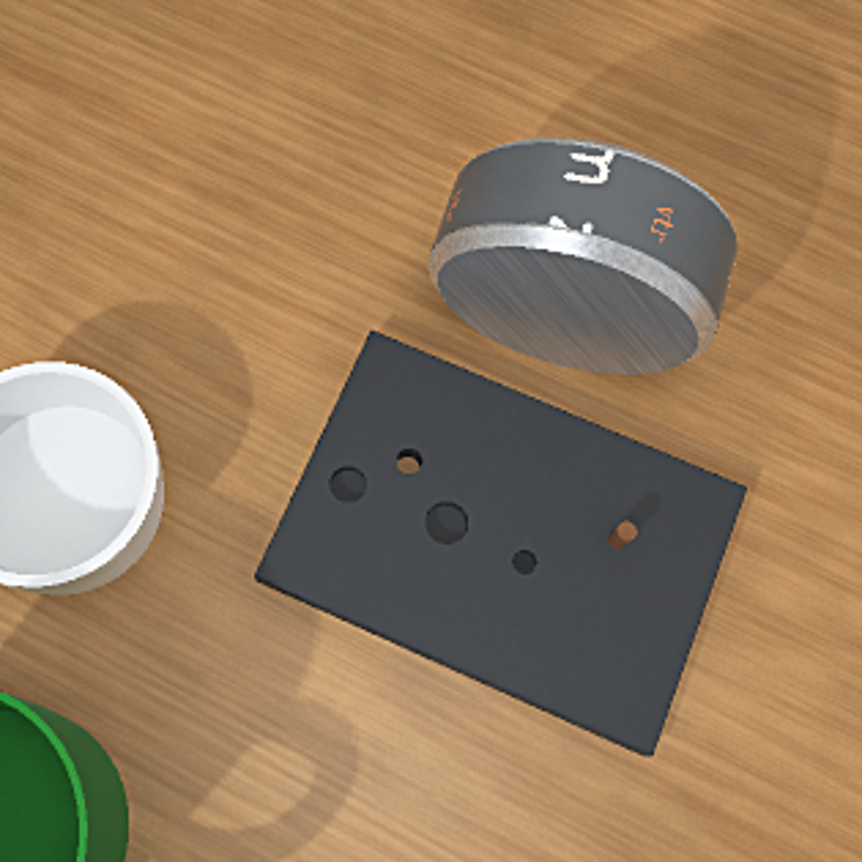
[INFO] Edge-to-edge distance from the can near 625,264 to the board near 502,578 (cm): 1.3 cm
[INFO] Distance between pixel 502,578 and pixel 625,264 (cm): 10.3 cm
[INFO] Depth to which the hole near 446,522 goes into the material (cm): 0.5 cm
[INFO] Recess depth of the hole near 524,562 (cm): 0.6 cm
